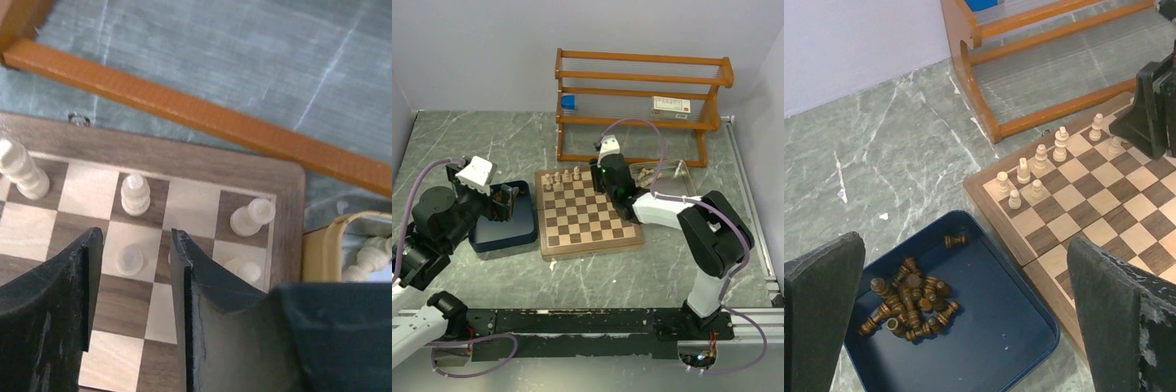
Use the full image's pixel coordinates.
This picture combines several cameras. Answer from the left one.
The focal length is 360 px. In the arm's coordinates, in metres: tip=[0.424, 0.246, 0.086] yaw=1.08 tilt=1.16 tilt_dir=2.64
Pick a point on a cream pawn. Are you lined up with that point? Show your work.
Cream pawn: pixel (128, 260)
Spot straight below the gripper: (135, 254)
Offset right in the image ≈ -0.004 m
Offset up in the image ≈ -0.003 m
Image right, in the arm's axes = (cos(yaw), sin(yaw)) = (cos(1.08), sin(1.08)) = (0.471, 0.882)
Image up, in the arm's axes = (-sin(yaw), cos(yaw)) = (-0.882, 0.471)
Move = offset right · image right + offset up · image up = -0.004 · (0.471, 0.882) + (-0.003) · (-0.882, 0.471) = (0.001, -0.005) m
New position = tip + move = (0.424, 0.246) + (0.001, -0.005) = (0.425, 0.241) m
Length of the move = √(0.001² + (-0.005)²) = 0.005 m
Lined up (within 0.02 m)? 0.005 < 0.02, so yes
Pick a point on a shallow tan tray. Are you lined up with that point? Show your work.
Shallow tan tray: pixel (319, 245)
Spot straight below the gripper: (135, 254)
Offset right in the image ≈ 0.100 m
Offset up in the image ≈ 0.004 m
Image right, in the arm's axes = (cos(yaw), sin(yaw)) = (cos(1.08), sin(1.08)) = (0.471, 0.882)
Image up, in the arm's axes = (-sin(yaw), cos(yaw)) = (-0.882, 0.471)
Move = offset right · image right + offset up · image up = 0.100 · (0.471, 0.882) + 0.004 · (-0.882, 0.471) = (0.044, 0.090) m
New position = tip + move = (0.424, 0.246) + (0.044, 0.090) = (0.468, 0.336) m
Length of the move = √(0.044² + 0.090²) = 0.100 m
Lined up (within 0.02 m)? 0.100 ≥ 0.02, so no
